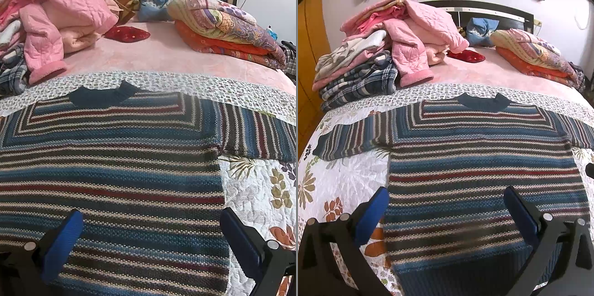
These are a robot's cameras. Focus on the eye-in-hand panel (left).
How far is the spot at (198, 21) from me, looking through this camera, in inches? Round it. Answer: 22 in.
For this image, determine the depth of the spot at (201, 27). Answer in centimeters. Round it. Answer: 55 cm.
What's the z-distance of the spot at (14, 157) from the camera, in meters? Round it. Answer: 0.32 m.
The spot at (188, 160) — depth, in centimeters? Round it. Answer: 31 cm.
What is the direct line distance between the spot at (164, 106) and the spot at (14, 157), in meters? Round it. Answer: 0.38 m.
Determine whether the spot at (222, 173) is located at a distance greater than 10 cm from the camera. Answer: Yes.
